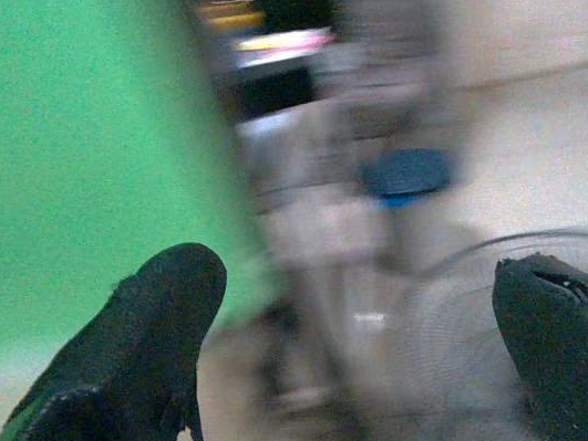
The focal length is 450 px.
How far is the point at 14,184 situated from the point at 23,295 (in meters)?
0.075

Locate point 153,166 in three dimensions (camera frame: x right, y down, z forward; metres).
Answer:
(-0.061, -0.024, 0.203)

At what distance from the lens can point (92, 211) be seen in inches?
8.69

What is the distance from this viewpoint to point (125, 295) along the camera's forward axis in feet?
0.249

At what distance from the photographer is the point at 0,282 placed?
255mm

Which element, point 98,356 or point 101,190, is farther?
point 101,190

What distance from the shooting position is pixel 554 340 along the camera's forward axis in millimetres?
75

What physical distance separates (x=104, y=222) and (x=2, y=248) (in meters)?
0.062

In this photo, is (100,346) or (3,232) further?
(3,232)

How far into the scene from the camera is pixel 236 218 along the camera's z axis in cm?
23.2

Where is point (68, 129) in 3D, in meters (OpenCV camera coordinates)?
(-0.095, -0.038, 0.198)

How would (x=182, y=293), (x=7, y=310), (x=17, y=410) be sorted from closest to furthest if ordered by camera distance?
(x=17, y=410) < (x=182, y=293) < (x=7, y=310)

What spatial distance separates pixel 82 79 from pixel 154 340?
0.150 metres

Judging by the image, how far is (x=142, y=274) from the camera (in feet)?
0.271

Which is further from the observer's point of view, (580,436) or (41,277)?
(41,277)

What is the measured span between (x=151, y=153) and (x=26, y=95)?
0.053m

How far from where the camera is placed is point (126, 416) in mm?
64

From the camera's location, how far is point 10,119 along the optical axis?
19.8cm

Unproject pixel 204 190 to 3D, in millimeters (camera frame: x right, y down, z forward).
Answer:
(-42, -14, 216)

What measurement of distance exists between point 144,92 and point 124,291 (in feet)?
0.431

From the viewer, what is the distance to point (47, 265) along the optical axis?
0.799 feet

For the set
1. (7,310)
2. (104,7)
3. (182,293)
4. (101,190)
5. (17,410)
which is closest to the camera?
(17,410)

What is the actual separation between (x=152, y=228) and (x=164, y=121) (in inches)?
2.15
